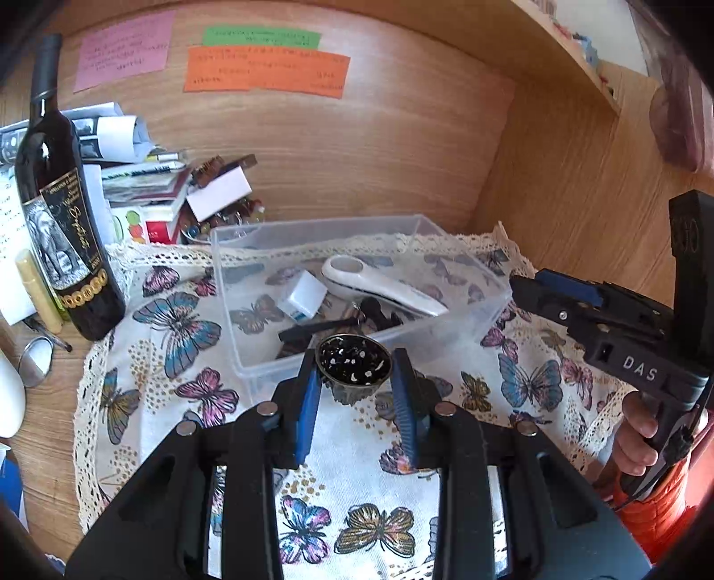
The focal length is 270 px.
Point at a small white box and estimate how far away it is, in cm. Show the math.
Position in the image: (301, 300)
Opposite edges: (289, 316), (316, 278)
Span in pixels = sqrt((316 - 289)**2 + (316 - 278)**2) = 47 px
Physical span ~ 4.2 cm
Distance = focal length * physical span / span in pixels = 270 * 4.2 / 47 = 24.1 cm
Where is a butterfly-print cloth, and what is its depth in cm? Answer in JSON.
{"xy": [355, 512], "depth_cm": 13.5}
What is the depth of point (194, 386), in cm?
17.8
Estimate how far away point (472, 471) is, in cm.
4.9
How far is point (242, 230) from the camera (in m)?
0.239
